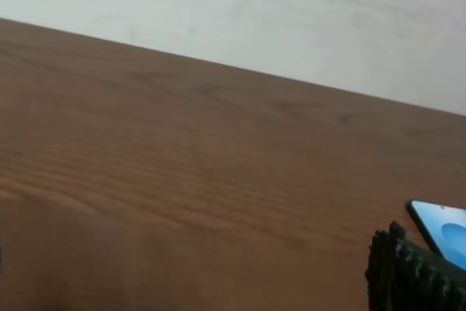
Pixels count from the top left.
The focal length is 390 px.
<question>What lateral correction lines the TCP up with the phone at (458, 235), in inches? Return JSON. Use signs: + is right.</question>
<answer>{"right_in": 10.5}</answer>
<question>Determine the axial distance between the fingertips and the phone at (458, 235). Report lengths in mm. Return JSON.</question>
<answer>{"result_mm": 216}</answer>
